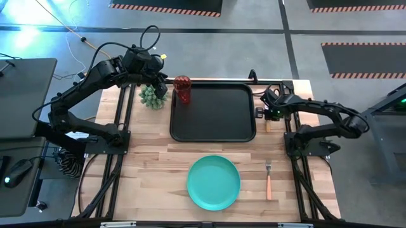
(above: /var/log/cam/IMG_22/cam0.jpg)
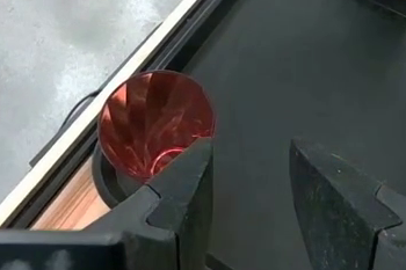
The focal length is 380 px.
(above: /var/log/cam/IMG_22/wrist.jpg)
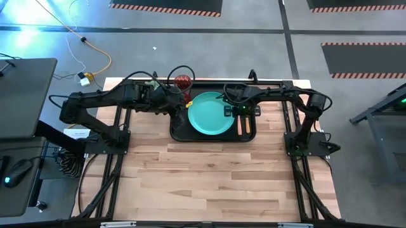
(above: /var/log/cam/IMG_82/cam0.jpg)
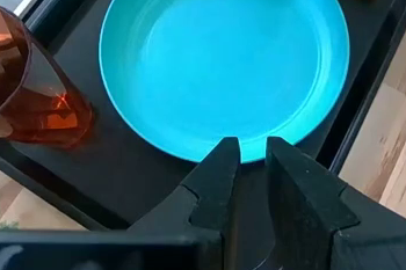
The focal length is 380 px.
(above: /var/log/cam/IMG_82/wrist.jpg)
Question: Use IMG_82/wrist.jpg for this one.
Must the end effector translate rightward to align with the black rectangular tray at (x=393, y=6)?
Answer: yes

